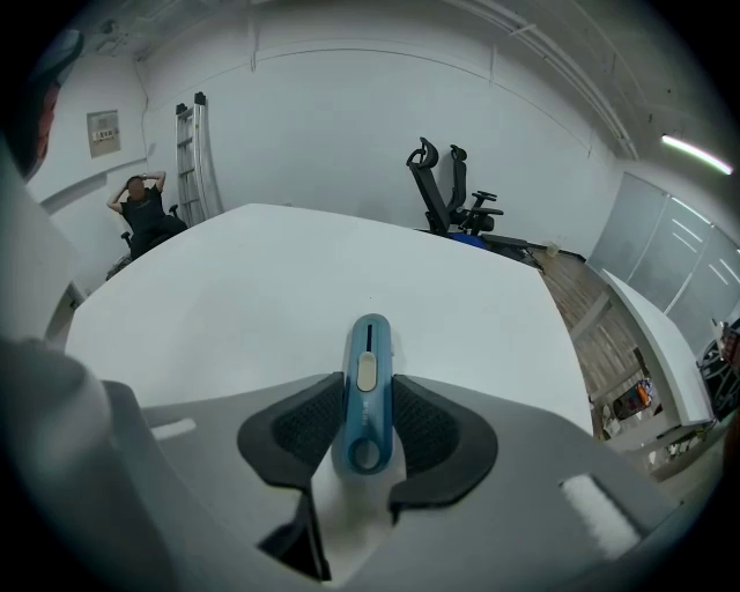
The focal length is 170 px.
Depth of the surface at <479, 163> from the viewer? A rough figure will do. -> 3.3 m
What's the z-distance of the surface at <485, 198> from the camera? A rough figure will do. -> 2.9 m
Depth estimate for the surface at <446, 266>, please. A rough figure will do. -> 0.3 m
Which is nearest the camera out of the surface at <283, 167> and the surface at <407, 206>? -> The surface at <283, 167>
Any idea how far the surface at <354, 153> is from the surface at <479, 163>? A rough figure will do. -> 3.0 m
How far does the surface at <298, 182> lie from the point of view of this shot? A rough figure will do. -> 3.6 m
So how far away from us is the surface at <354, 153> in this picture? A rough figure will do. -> 3.3 m
